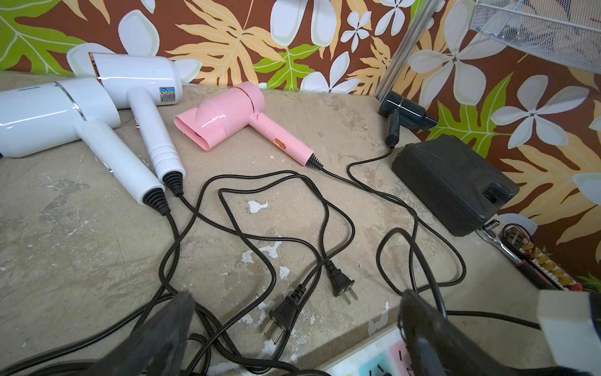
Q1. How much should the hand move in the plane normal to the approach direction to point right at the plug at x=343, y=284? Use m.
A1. The alignment correction needed for the plug at x=343, y=284 in the end effector's frame is 0.056 meters right and 0.134 meters down.

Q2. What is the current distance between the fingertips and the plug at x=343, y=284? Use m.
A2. The gap from the gripper tips to the plug at x=343, y=284 is around 0.189 meters.

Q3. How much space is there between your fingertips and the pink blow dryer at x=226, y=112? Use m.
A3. The straight-line distance between the gripper tips and the pink blow dryer at x=226, y=112 is 0.319 meters.

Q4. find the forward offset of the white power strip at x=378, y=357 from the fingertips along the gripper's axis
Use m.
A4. Measured along the approach axis, the fingertips are short of the white power strip at x=378, y=357 by 0.052 meters.

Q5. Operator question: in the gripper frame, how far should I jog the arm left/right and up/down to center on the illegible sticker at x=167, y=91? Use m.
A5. To line the gripper up with the illegible sticker at x=167, y=91 in its own frame, it should move 0.225 meters left and 0.058 meters up.

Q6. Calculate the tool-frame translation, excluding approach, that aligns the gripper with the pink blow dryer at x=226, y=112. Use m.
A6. In gripper coordinates, pointing the fingers straight at the pink blow dryer at x=226, y=112 calls for a shift of 0.118 meters left and 0.030 meters up.

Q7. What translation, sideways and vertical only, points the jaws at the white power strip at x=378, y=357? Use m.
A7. In the wrist camera view, aligning the jaws with the white power strip at x=378, y=357 takes a move of 0.080 meters right and 0.150 meters down.

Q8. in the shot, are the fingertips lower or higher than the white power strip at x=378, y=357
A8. In the shot, the fingertips appear higher than the white power strip at x=378, y=357.

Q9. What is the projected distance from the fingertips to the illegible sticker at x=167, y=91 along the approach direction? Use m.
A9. To be level with the illegible sticker at x=167, y=91, the gripper must still advance 0.328 meters.

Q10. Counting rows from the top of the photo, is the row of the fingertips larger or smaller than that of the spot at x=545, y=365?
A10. The row number is smaller for the fingertips.

